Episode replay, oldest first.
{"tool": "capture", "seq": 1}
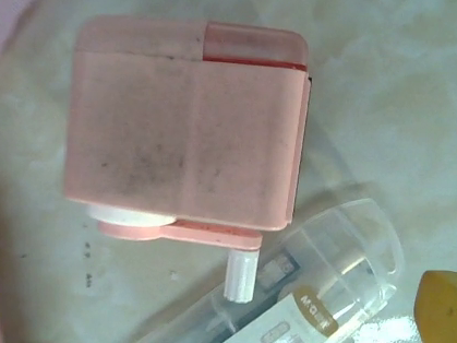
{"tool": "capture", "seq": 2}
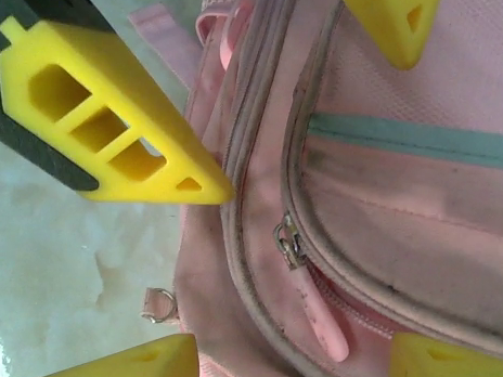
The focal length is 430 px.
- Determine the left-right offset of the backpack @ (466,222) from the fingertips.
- 5 cm right
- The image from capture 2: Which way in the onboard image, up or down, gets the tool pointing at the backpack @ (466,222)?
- up
